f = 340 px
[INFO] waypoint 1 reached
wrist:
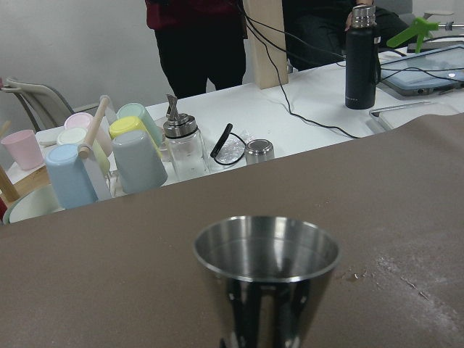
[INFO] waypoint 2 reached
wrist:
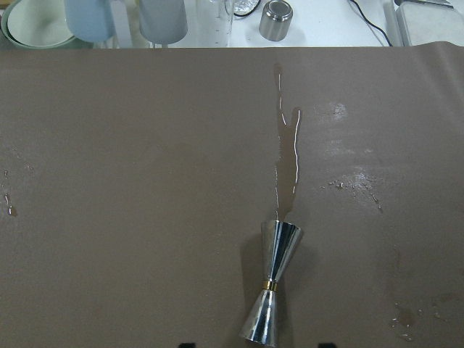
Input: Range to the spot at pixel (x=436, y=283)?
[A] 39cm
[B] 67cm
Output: A
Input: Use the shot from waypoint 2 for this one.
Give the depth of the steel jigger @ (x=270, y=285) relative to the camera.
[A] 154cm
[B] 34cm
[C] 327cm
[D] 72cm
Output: B
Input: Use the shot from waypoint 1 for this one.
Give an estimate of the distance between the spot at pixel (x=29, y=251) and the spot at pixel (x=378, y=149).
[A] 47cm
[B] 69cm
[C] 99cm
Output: A
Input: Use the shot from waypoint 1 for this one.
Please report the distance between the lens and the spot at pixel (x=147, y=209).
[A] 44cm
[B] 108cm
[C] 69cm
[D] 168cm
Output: A
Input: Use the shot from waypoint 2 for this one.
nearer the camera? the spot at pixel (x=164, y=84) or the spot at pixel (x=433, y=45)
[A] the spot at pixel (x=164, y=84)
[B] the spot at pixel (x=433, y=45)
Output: A
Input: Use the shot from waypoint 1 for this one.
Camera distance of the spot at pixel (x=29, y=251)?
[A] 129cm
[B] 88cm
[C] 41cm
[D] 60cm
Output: C
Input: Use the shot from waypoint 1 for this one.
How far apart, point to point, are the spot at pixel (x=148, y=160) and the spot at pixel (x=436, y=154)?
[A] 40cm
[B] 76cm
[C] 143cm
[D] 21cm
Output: A
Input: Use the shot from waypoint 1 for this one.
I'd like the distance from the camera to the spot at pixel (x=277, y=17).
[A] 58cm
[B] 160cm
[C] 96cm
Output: C
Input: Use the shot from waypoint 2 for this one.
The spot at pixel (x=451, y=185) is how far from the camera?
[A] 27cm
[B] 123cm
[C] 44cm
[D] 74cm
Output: C
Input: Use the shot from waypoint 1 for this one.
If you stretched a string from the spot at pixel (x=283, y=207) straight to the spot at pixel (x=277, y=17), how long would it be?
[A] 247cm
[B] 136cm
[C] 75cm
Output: C
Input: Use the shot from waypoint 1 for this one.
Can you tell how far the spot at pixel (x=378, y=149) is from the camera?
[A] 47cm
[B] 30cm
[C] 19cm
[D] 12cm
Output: A
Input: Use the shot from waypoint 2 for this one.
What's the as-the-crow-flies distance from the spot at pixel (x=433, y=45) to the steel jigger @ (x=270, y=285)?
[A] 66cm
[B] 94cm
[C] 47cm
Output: C
